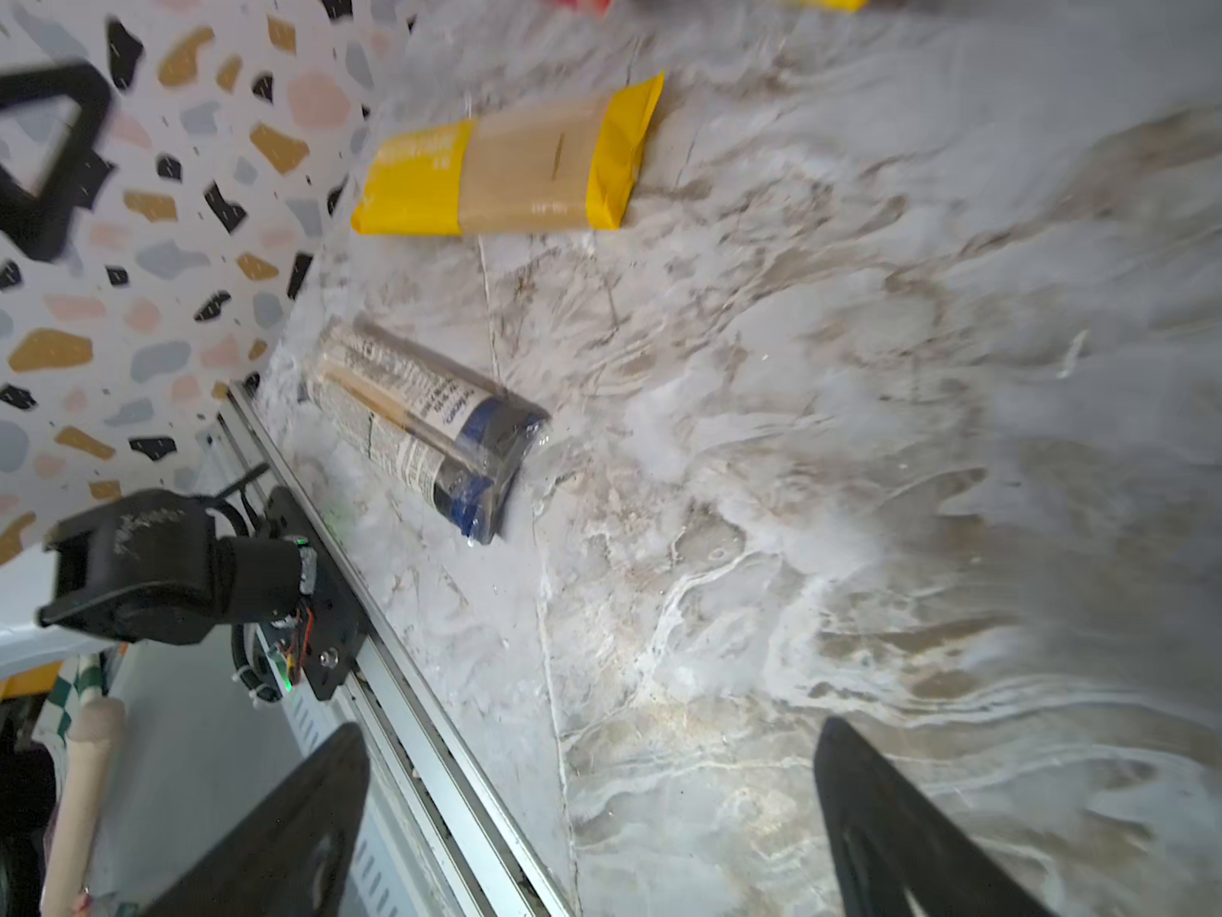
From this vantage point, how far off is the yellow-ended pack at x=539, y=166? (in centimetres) I'd say 33.1 cm.
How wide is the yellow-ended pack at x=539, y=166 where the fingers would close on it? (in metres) Close to 0.089 m.
